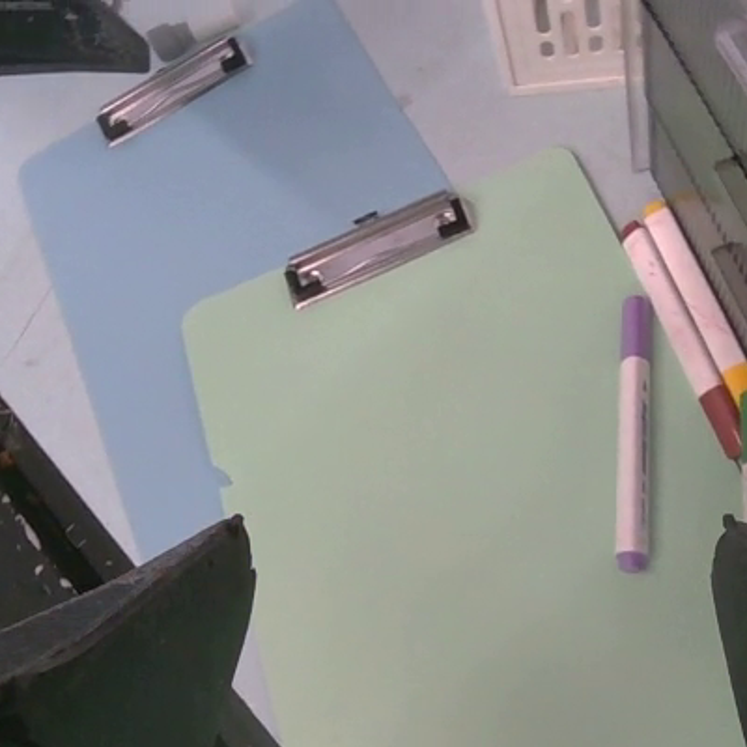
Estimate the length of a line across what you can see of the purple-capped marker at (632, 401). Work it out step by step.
True size ≈ 12.4 cm
Edge pixels: (631, 572), (634, 297)
Size in pixels = sqrt((634 - 631)^2 + (572 - 297)^2) = 275 px
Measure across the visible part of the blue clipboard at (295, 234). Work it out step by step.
True size ≈ 21.8 cm
Edge pixels: (80, 364), (431, 154)
Size in pixels = sqrt((431 - 80)^2 + (364 - 154)^2) = 409 px
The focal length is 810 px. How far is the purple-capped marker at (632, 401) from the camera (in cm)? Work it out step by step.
Depth = focal length * true size / size in pixels = 810 * 12.4 / 275 = 36.5 cm
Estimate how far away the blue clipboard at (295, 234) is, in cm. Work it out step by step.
Depth = focal length * true size / size in pixels = 810 * 21.8 / 409 = 43.2 cm
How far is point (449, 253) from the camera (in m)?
0.402
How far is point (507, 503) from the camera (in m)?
0.350
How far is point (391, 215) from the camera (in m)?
0.411
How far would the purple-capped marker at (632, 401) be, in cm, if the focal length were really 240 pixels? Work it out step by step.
Depth = focal length * true size / size in pixels = 240 * 12.4 / 275 = 10.8 cm
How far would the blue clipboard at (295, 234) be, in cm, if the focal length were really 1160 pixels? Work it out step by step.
Depth = focal length * true size / size in pixels = 1160 * 21.8 / 409 = 61.8 cm
